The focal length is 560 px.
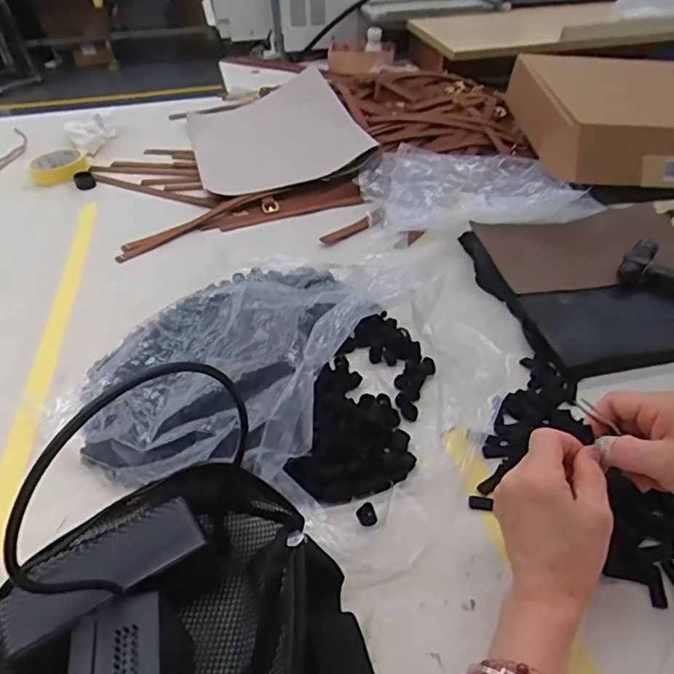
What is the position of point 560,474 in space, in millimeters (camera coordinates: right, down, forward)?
(137, 85, 346)

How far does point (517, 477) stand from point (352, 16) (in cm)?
156.3

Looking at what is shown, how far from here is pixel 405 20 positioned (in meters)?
1.579

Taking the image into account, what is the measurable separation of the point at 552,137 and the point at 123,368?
2.688ft

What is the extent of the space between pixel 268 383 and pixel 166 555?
138 millimetres

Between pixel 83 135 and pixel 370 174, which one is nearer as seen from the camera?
pixel 370 174

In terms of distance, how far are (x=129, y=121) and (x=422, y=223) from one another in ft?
2.231

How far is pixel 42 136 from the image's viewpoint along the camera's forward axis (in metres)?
1.080

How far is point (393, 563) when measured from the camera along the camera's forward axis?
1.356ft

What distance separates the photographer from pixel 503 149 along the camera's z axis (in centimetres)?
98.3

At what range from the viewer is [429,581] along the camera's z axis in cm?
40.7

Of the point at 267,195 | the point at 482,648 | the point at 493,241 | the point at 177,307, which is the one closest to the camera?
the point at 482,648

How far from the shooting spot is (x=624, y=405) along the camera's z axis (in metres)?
0.381

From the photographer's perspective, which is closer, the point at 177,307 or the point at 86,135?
the point at 177,307

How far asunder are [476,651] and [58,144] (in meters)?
1.080

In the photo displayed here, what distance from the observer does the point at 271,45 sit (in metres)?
1.702

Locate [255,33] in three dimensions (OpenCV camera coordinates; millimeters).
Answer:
(-248, -919, 1698)

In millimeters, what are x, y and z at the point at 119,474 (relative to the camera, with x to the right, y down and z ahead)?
(-179, 113, 462)

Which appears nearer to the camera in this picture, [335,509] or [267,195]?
[335,509]

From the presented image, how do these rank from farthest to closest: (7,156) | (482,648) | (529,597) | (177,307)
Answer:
1. (7,156)
2. (177,307)
3. (482,648)
4. (529,597)

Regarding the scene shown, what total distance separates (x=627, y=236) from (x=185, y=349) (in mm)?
565

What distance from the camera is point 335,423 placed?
50.0 cm

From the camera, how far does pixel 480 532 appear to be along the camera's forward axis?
1.423ft
